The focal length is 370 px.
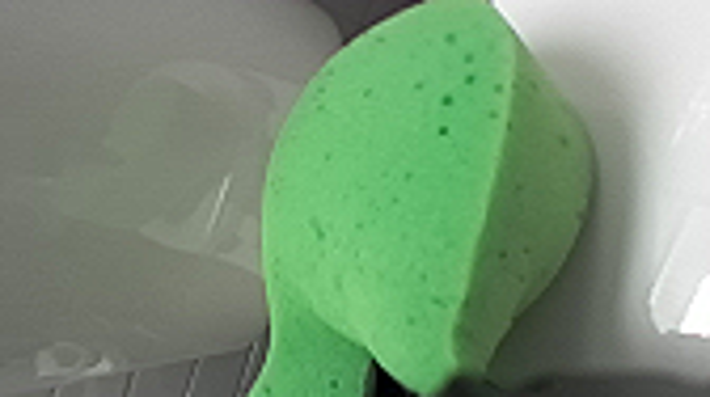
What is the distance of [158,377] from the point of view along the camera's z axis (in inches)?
19.84

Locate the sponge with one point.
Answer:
[424, 213]
